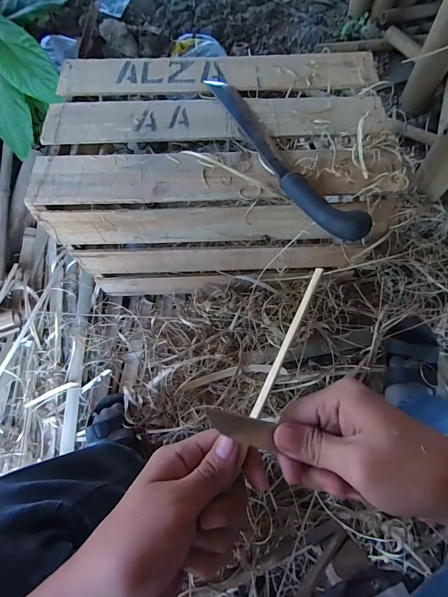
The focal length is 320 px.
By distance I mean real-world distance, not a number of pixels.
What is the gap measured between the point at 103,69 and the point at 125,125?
0.151 meters

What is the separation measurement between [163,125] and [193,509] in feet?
1.828

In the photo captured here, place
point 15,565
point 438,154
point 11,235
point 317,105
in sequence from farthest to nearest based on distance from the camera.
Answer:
point 11,235
point 438,154
point 317,105
point 15,565

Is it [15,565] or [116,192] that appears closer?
[15,565]

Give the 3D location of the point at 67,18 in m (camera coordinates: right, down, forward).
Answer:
(-0.613, -1.093, 1.250)

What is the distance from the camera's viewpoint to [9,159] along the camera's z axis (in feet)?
3.031

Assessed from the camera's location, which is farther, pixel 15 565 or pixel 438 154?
pixel 438 154

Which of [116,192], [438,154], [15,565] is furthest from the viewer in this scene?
[438,154]

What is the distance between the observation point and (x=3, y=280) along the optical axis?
0.797 meters

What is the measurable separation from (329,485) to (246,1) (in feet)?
5.531

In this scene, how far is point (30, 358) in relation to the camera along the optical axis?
76.3 centimetres

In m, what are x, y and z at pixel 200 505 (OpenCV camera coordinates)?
(-0.014, 0.126, 0.194)

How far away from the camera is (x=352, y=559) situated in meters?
0.477

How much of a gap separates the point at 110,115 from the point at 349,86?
430mm

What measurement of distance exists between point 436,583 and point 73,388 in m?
0.697

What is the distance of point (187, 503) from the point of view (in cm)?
18.9

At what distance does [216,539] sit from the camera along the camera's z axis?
0.200m

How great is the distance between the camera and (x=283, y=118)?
54.6 centimetres

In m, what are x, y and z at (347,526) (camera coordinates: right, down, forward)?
(0.238, 0.438, 0.615)

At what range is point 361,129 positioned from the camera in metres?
0.504

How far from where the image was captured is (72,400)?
2.369ft

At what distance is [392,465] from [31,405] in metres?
0.765

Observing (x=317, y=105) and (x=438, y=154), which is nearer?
(x=317, y=105)
